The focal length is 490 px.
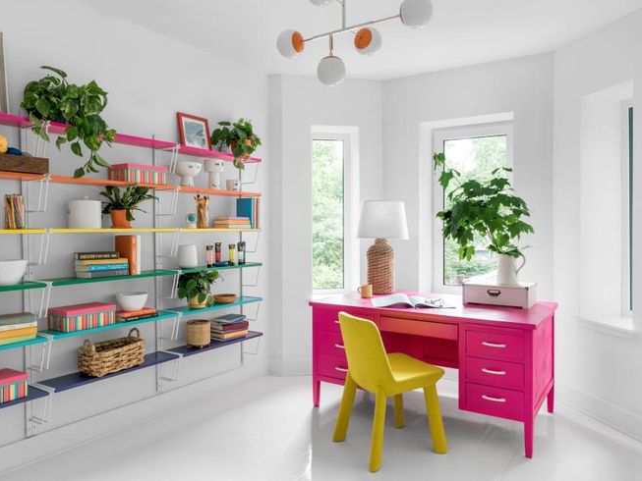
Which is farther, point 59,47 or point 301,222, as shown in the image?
point 301,222

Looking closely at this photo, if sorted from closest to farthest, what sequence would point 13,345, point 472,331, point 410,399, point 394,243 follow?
1. point 13,345
2. point 472,331
3. point 410,399
4. point 394,243

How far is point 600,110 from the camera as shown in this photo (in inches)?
126

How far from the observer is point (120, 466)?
2476 mm

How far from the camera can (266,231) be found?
3.98 m

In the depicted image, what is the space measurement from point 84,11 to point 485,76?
2.73 metres

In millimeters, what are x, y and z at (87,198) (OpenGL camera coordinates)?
(-1265, 226, -2665)

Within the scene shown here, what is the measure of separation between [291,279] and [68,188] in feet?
5.94

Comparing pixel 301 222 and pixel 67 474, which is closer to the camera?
pixel 67 474

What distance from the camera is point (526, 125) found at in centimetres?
352

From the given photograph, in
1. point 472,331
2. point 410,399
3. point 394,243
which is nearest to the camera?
point 472,331

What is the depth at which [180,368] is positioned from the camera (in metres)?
3.34

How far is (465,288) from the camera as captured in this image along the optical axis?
10.1 feet

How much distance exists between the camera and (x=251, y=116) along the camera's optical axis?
3.83 metres

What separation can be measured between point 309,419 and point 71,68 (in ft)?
8.07

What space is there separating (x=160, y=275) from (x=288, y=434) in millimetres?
1214

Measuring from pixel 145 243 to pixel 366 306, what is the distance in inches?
56.9

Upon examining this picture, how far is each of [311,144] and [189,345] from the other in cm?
185

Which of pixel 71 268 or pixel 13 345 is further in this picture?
pixel 71 268

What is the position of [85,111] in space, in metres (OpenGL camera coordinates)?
(-1.15, 0.63, -2.41)

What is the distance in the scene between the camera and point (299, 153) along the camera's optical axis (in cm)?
397

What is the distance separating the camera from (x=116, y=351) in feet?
8.87

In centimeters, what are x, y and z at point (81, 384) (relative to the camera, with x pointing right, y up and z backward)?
(-123, -74, -253)
